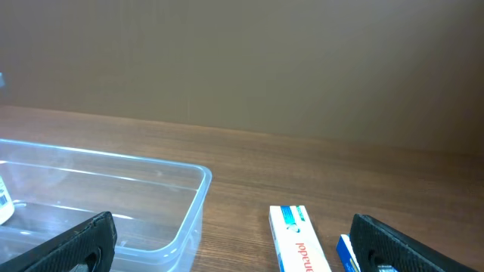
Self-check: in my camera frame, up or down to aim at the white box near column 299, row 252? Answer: down
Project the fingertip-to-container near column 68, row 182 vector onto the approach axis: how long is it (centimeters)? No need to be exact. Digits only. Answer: 20
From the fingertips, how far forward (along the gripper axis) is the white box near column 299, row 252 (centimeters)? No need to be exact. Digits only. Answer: 13
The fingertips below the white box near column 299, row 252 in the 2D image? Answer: no
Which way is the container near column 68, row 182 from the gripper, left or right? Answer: left
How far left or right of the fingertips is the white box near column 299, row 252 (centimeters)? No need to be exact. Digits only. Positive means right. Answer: +7
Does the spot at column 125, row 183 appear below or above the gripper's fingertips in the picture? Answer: above
